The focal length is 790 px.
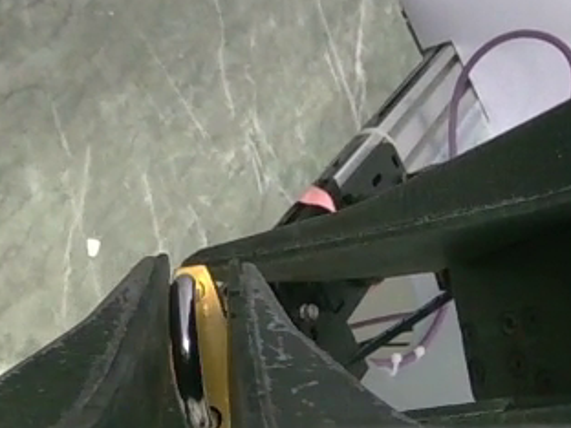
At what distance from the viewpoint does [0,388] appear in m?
0.086

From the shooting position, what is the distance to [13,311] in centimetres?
37.8

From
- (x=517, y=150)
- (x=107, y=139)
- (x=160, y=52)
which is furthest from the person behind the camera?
(x=160, y=52)

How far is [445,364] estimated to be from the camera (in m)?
0.672

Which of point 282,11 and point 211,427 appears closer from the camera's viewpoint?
point 211,427

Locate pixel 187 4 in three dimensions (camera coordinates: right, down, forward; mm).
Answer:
(-65, -137, 509)

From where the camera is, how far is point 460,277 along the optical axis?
0.212 meters

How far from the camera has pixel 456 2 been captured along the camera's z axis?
76.5cm

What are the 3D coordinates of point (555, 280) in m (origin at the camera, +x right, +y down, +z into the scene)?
(0.061, 0.015, 0.185)

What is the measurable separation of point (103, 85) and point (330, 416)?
0.392 m

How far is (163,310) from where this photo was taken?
132 millimetres

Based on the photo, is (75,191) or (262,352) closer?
(262,352)

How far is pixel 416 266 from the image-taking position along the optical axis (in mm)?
198

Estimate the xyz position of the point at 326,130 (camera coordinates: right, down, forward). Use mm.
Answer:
(30, -64, 608)

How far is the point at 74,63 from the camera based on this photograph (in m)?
0.431

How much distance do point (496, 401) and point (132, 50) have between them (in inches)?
13.60

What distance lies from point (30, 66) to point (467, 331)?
0.290 meters

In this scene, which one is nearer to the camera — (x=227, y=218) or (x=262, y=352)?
(x=262, y=352)

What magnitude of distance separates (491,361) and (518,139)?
0.064 meters

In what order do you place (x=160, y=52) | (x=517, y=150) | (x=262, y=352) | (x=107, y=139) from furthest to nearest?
1. (x=160, y=52)
2. (x=107, y=139)
3. (x=517, y=150)
4. (x=262, y=352)

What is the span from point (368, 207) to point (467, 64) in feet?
2.171

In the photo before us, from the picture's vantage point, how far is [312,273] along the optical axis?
0.606 ft
